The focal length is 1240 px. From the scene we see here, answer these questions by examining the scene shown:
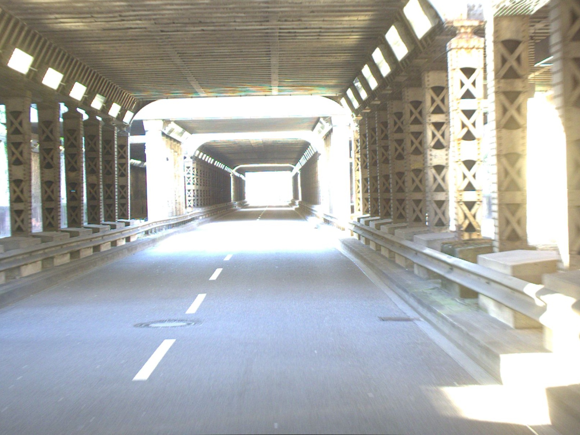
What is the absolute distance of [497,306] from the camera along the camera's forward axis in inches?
531

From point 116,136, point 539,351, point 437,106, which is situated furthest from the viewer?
point 116,136

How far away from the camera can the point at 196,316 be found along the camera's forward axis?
1577cm

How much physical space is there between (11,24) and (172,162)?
30.3 metres

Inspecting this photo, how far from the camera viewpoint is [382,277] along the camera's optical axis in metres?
21.9

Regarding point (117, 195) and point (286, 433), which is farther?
point (117, 195)

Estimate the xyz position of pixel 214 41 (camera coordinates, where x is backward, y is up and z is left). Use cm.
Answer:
(-2652, 373, 162)

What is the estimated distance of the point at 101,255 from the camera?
2857 centimetres

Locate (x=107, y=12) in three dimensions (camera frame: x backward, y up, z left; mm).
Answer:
(-21520, 3534, 3163)

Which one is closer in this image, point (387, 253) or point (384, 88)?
point (387, 253)

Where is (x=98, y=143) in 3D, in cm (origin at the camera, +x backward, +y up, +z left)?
(-3424, 203, 528)

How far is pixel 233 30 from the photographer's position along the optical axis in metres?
24.6

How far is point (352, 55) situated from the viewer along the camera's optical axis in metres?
29.8

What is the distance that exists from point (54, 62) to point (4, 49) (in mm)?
4428

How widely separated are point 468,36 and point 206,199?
5849 centimetres

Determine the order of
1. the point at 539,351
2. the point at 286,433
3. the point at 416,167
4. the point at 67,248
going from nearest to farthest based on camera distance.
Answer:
the point at 286,433 → the point at 539,351 → the point at 67,248 → the point at 416,167

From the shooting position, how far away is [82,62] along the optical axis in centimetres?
2820

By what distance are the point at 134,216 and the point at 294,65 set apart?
1100 centimetres

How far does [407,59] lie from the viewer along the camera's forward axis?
25.2 meters

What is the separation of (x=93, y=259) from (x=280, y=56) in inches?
263

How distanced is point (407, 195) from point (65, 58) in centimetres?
803

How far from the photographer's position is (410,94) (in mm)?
27236

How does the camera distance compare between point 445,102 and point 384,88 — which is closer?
point 445,102
